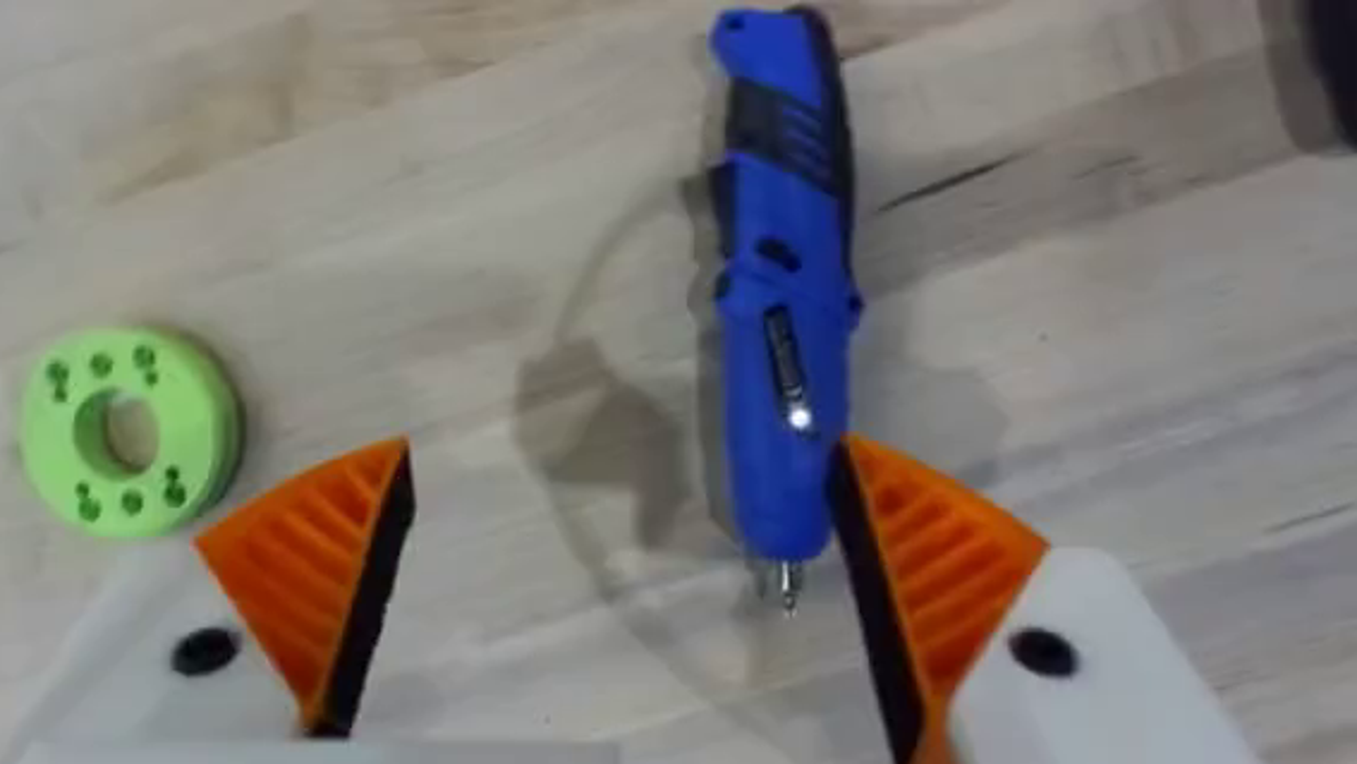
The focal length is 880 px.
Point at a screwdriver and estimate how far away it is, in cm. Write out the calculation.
Pixel: (786, 286)
Edge pixels: (716, 296), (857, 290)
Size in pixels = √((857 − 716)² + (296 − 290)²) = 141 px
Actual size ≈ 5.1 cm
Depth = focal length × actual size ÷ size in pixels = 880 × 5.1 ÷ 141 = 31.8 cm
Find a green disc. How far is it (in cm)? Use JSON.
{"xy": [130, 432], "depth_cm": 38.0}
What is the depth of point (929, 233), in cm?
34.9
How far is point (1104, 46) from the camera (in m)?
0.338
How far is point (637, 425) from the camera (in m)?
0.365
